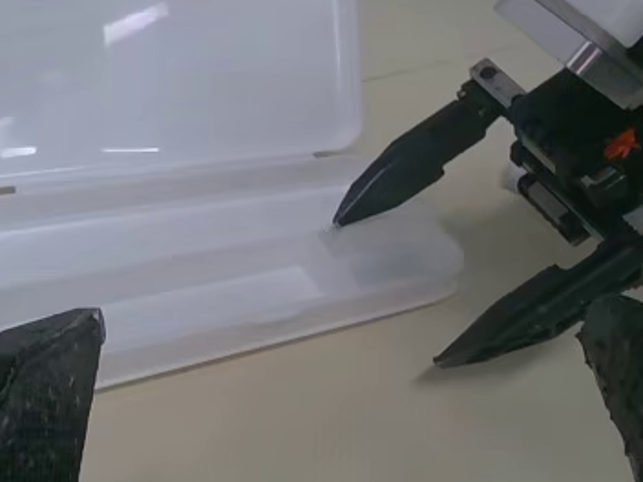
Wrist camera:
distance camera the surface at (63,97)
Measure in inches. 11.8 in
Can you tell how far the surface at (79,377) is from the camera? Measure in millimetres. 89 mm
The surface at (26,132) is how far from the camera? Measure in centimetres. 29.5 cm
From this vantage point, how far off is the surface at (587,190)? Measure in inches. 10.2 in
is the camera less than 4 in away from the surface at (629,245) no
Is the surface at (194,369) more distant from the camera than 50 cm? no
